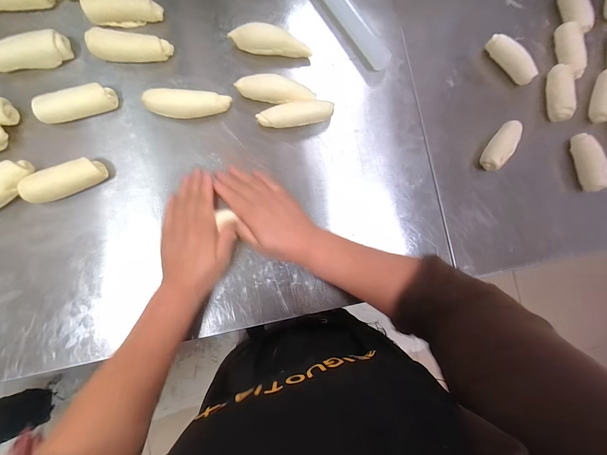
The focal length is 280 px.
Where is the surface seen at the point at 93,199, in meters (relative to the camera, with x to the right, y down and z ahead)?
(-0.278, -0.037, 0.374)

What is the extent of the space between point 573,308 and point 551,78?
38.0 cm

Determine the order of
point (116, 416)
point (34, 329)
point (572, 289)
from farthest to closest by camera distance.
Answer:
point (572, 289)
point (34, 329)
point (116, 416)

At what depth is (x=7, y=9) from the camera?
379 millimetres

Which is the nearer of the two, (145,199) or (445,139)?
(145,199)

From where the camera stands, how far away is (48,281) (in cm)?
36.0

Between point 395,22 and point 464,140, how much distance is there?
8.79 inches

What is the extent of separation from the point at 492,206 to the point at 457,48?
0.847ft

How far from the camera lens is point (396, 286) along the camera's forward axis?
31.8cm

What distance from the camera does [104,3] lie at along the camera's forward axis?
14.93 inches

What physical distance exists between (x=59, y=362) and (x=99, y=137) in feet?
0.96

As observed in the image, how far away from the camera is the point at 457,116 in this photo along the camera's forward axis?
453 mm

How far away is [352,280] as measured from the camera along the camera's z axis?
1.146ft

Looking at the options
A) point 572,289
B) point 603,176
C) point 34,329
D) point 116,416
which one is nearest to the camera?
point 116,416

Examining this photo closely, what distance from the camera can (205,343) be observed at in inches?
47.53

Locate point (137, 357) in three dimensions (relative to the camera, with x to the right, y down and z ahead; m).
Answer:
(-0.165, 0.128, 0.280)

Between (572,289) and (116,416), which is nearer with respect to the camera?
(116,416)

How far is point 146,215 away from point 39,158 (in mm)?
163

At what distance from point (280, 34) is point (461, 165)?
33.7cm

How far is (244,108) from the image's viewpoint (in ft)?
1.36

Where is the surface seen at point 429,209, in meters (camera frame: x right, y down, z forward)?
(0.195, -0.028, 0.437)

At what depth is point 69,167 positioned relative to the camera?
13.69 inches

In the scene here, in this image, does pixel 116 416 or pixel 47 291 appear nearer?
pixel 116 416
